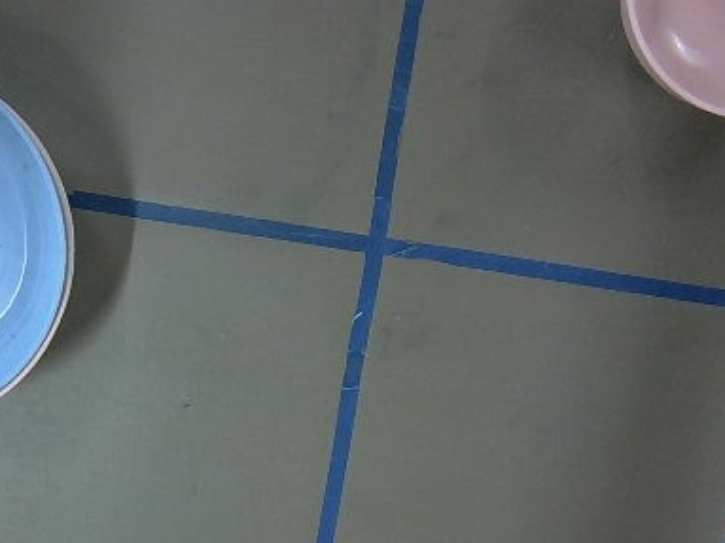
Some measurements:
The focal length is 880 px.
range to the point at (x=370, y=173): 0.505 metres
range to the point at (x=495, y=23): 0.501 metres
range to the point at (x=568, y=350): 0.521 metres
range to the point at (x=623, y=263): 0.519 metres
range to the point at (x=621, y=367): 0.524 metres
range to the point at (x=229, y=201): 0.501 metres
